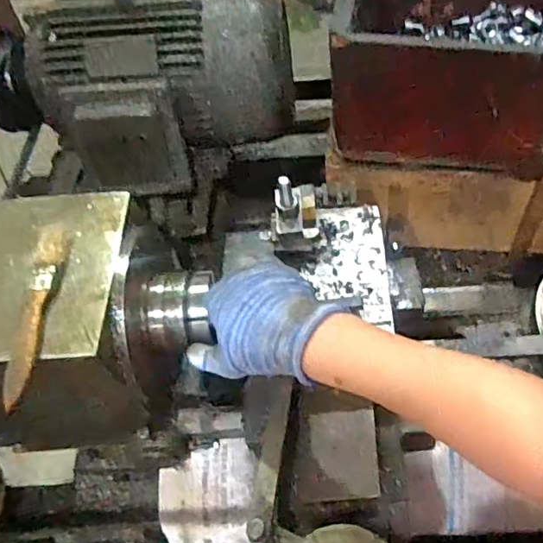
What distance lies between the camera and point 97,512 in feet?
2.179

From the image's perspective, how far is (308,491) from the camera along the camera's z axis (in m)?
0.479

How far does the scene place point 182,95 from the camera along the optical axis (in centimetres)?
67.4

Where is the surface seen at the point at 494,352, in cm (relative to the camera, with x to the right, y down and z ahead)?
(21.6, 7.8, 51.6)

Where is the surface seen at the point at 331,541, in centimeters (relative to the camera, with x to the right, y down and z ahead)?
(4.9, 21.1, 43.4)

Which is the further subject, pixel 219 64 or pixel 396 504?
pixel 219 64

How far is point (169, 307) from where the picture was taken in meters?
0.482

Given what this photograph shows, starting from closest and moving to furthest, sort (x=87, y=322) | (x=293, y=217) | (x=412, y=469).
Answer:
1. (x=87, y=322)
2. (x=293, y=217)
3. (x=412, y=469)

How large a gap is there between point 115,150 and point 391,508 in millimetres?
491

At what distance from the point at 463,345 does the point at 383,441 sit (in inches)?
4.94

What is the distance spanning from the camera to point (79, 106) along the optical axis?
2.102ft

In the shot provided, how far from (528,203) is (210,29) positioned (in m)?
0.432

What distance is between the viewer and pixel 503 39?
0.653 meters

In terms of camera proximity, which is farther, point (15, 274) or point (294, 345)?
point (15, 274)

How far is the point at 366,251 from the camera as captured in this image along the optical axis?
1.805 ft

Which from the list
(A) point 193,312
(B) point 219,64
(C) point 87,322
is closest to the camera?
(C) point 87,322

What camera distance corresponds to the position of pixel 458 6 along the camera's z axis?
2.313 feet

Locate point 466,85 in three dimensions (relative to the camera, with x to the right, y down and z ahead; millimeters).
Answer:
(197, -186, 543)

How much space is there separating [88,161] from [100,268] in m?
0.284

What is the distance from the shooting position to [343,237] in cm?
56.3

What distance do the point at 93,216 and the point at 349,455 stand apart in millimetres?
298

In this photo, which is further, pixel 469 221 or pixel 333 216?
pixel 469 221

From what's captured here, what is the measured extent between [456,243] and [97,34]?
505 millimetres
